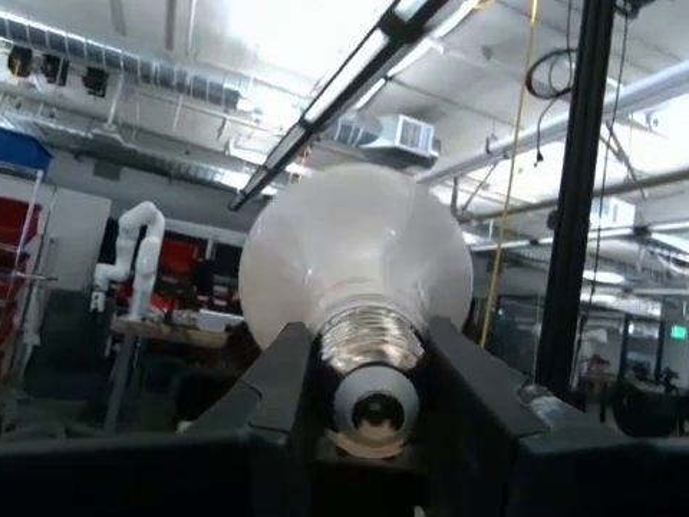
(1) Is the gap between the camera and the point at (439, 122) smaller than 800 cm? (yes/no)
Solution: yes
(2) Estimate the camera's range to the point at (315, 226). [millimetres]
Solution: ~133 mm
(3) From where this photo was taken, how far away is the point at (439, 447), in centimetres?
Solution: ~8.6 cm
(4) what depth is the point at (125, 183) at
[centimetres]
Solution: ~464.6 cm
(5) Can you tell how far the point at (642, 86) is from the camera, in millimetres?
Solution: ~3068 mm
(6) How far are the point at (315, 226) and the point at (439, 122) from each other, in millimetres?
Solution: ~4203 mm
